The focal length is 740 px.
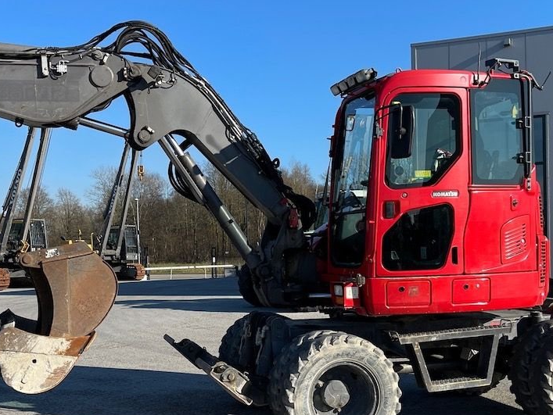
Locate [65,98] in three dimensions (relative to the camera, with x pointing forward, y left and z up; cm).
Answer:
(631, 183, 95)

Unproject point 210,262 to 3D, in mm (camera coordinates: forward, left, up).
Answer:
(54828, 5002, -4174)

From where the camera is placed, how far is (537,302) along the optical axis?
6.74 meters

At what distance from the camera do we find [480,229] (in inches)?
249

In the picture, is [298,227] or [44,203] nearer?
[298,227]

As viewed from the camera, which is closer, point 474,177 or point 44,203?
point 474,177

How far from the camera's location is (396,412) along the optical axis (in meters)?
5.97

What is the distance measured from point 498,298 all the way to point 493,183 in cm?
99

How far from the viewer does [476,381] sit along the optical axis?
645 centimetres

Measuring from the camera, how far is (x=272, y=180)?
273 inches

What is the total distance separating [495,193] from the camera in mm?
6377

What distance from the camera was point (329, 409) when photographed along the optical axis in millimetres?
5982

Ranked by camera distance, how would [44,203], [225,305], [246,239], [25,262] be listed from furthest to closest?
[44,203], [225,305], [246,239], [25,262]

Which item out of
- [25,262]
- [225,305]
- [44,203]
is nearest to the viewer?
[25,262]

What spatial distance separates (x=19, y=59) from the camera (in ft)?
20.5

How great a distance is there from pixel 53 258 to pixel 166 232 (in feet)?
164

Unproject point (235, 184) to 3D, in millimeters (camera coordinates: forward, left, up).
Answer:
(6891, 391, 217)

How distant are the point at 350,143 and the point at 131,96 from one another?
200 cm

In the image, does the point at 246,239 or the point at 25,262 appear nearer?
the point at 25,262

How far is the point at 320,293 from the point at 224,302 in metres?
14.6

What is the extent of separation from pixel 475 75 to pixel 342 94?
47.1 inches

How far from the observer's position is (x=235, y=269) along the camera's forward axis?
7.76 m

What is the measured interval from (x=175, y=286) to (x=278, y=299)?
23929 mm
